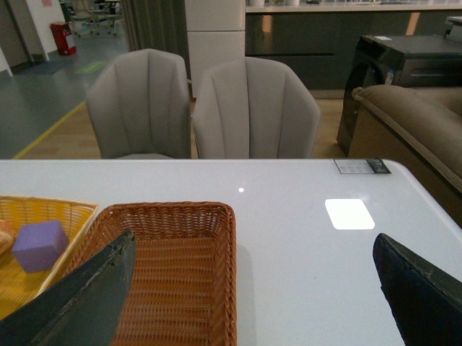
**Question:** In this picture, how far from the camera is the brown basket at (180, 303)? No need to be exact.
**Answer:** ~43 cm

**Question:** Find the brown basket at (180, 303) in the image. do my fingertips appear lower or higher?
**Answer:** higher

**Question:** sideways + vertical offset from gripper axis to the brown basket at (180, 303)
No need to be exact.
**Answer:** left by 8 cm; down by 31 cm

